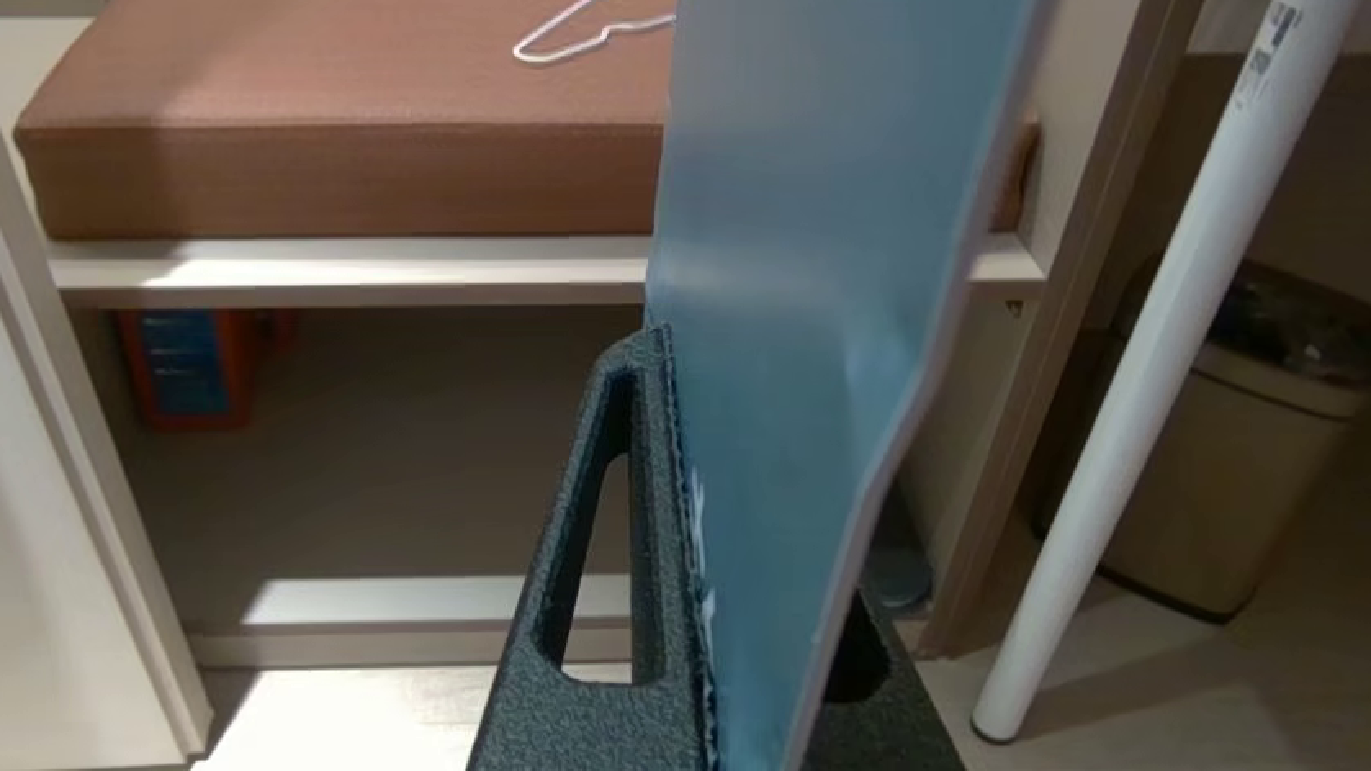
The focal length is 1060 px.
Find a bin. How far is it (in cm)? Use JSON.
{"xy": [1299, 349], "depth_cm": 86.6}
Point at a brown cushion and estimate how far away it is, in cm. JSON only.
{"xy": [288, 95], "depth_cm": 70.2}
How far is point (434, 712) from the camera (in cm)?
94.1
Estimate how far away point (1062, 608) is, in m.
0.789
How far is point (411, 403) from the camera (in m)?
1.145
